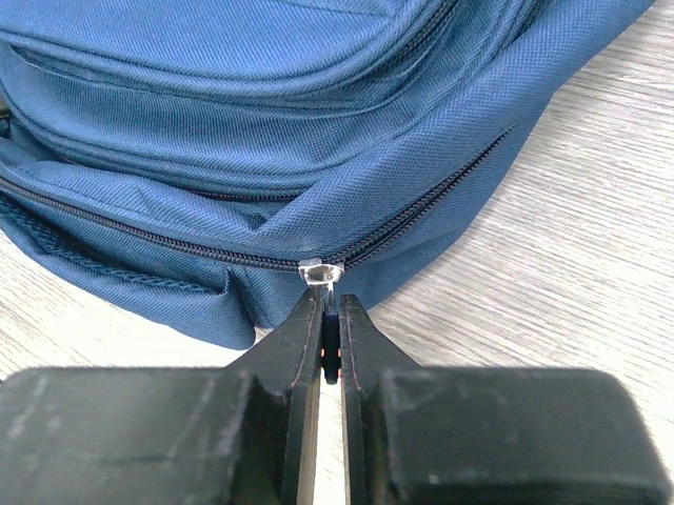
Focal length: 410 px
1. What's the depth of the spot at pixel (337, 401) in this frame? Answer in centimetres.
About 19.2 cm.
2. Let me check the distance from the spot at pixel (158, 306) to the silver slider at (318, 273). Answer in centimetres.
About 7.8 cm.
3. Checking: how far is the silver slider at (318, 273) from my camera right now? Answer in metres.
About 0.129 m.
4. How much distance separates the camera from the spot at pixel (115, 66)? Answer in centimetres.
About 15.4 cm.
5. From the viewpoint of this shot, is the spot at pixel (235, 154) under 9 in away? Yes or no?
Yes.
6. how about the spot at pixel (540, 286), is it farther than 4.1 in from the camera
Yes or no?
Yes.
